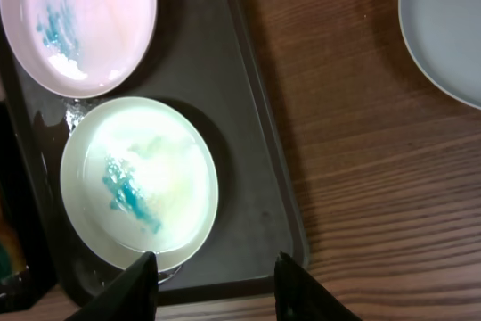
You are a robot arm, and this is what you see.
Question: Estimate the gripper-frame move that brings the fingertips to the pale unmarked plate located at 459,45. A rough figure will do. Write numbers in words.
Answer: nineteen centimetres right; six centimetres up; eighteen centimetres forward

